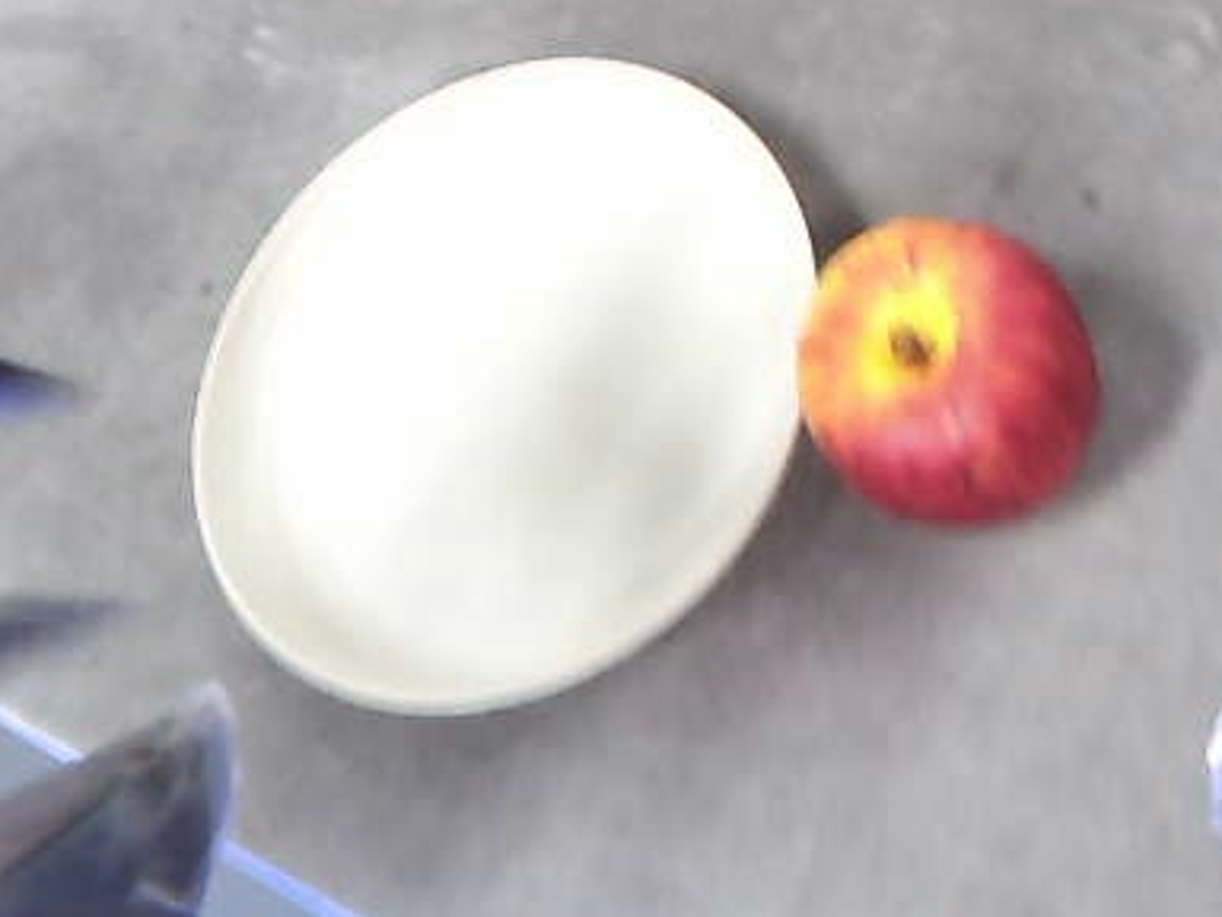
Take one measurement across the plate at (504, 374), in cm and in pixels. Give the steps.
Actual span ≈ 20.3 cm
Opposite edges: (463, 715), (534, 62)
Span in the image = √((534 − 463)² + (715 − 62)²) = 657 px
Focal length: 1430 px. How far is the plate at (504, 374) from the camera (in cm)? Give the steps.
Distance from the camera = focal length × actual span ÷ span in the image = 1430 × 20.3 ÷ 657 = 44.2 cm
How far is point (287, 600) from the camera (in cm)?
42.5
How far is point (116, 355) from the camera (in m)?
0.506
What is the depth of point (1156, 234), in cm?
38.2
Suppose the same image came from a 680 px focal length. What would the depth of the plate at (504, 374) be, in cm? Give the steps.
Distance from the camera = focal length × actual span ÷ span in the image = 680 × 20.3 ÷ 657 = 21.0 cm
